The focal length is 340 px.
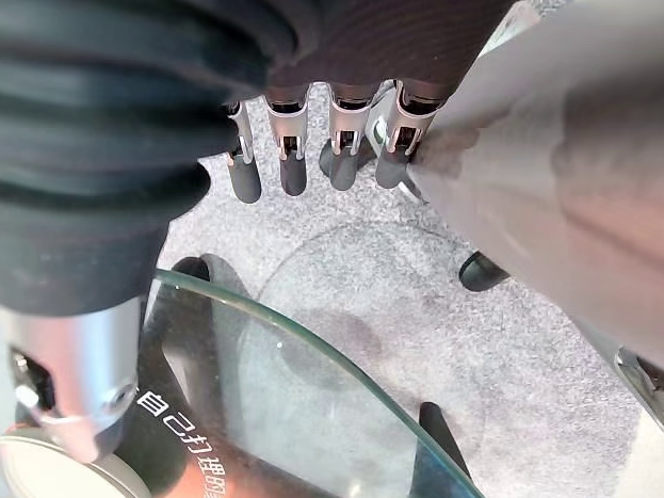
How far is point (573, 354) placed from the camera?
2.232 feet

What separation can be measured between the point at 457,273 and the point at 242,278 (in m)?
0.42

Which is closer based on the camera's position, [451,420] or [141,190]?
[141,190]

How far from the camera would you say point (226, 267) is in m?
0.67

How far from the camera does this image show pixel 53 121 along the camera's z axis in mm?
34

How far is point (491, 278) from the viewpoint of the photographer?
59.9 cm

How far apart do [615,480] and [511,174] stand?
3.682ft

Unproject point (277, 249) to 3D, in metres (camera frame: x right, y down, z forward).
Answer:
(-0.105, 0.001, 0.645)

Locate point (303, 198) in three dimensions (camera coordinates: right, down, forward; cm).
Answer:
(-5.1, -8.8, 60.0)

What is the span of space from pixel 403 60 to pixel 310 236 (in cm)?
56.1

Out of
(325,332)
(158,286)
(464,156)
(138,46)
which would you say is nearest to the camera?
(138,46)

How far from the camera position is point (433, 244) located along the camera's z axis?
0.61 m

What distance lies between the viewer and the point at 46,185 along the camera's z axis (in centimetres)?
3.8

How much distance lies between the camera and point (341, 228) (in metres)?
0.61

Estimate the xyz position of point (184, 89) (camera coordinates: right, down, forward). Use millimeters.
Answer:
(-19, -21, 44)

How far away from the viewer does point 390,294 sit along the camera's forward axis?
0.66 meters

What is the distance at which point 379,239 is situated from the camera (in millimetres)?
616

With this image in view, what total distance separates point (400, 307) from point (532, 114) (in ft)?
2.03

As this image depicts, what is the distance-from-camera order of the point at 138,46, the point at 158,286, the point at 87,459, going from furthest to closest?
the point at 158,286
the point at 87,459
the point at 138,46

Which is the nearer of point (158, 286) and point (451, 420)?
point (158, 286)

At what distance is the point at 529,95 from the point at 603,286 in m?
0.05

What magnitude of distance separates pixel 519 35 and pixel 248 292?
646 millimetres

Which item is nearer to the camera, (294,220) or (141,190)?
(141,190)
